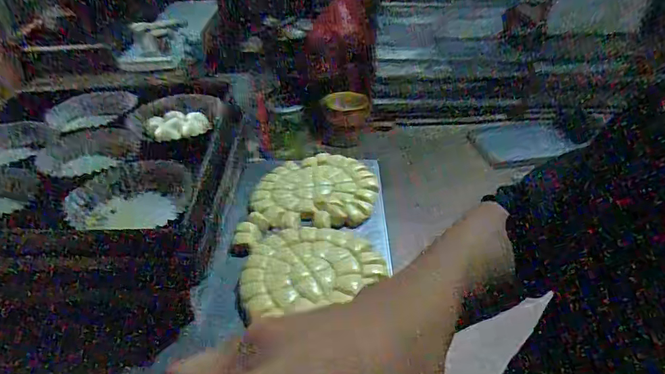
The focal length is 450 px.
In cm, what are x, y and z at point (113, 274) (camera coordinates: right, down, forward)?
(-28.5, 11.5, 57.5)

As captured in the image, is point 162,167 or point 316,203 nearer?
point 162,167

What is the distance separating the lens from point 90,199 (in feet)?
2.166

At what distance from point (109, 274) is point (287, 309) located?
23.8 cm

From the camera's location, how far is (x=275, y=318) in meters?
0.610

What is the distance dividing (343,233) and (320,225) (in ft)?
0.148

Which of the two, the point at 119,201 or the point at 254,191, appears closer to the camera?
the point at 119,201

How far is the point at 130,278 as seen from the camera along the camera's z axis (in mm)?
583

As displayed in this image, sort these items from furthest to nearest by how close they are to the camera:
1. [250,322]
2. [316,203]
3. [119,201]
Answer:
1. [316,203]
2. [119,201]
3. [250,322]

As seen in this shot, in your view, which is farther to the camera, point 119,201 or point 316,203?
point 316,203

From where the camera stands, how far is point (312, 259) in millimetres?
706

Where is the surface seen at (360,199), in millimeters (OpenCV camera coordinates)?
(50, 24, 837)

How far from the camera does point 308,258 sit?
0.708 metres

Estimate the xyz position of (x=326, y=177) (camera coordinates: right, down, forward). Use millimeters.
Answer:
(-13, -18, 894)

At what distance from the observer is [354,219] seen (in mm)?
808

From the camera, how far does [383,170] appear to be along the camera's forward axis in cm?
79.7

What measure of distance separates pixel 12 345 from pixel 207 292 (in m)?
0.241

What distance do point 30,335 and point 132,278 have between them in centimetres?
13.6

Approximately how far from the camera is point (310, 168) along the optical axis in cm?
92.0

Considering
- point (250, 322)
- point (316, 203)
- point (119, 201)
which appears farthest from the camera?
point (316, 203)

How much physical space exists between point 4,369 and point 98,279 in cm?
14.9

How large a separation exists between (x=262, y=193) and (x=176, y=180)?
181mm

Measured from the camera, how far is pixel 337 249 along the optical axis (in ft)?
2.385
